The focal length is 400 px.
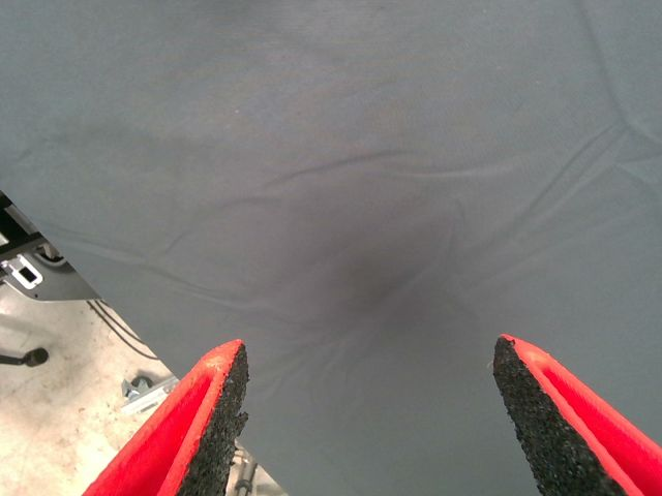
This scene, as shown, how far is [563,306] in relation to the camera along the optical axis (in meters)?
0.348

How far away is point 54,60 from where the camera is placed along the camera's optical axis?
275 mm

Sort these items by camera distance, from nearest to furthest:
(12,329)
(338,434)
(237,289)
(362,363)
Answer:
(237,289), (362,363), (338,434), (12,329)

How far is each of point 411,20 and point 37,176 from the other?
0.986 ft

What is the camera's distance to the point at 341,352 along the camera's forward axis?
36.9 cm

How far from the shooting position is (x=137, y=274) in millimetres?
339

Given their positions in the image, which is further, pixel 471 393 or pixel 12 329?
pixel 12 329

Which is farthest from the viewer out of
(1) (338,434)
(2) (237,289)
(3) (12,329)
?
(3) (12,329)

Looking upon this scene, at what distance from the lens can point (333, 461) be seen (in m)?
0.424

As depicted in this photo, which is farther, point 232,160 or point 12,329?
point 12,329

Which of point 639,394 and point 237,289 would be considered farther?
point 639,394

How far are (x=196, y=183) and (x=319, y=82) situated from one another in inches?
4.74

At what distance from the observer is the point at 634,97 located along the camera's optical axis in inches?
11.00

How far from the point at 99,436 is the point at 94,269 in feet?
5.848

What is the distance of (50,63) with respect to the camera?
27.5 cm

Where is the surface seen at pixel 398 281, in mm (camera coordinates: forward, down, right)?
(340, 22, 55)

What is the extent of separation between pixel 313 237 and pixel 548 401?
0.260 metres

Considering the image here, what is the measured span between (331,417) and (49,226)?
30.7 centimetres

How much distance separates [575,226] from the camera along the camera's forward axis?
0.319m

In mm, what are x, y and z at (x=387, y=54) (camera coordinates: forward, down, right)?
(271, -138, 36)

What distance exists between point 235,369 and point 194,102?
0.251m

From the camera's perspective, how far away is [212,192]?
0.311 metres

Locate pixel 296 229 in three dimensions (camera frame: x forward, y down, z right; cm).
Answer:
(32.3, -2.1, -3.1)
